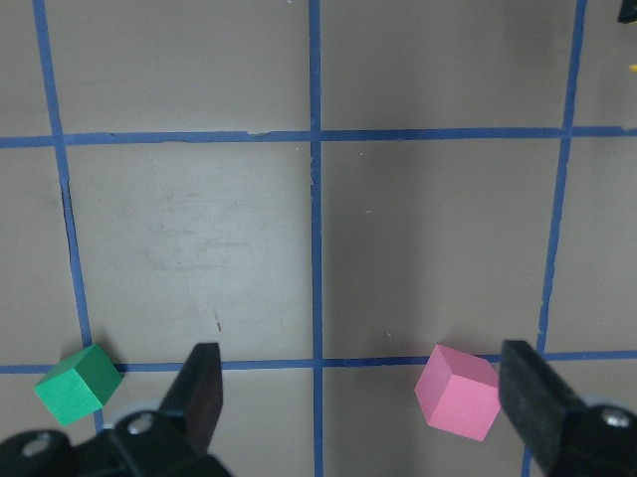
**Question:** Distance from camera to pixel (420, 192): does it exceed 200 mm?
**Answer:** Yes

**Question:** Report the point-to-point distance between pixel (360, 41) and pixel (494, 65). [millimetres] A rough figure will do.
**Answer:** Close to 124 mm.

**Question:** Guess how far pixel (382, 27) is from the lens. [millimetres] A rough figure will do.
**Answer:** Its depth is about 414 mm.

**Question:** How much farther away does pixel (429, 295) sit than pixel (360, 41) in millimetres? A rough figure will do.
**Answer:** That's about 63 mm.

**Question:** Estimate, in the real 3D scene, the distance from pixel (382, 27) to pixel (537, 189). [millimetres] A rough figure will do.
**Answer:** It comes to 214 mm.

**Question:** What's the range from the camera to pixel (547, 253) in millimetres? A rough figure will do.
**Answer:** Roughly 472 mm.

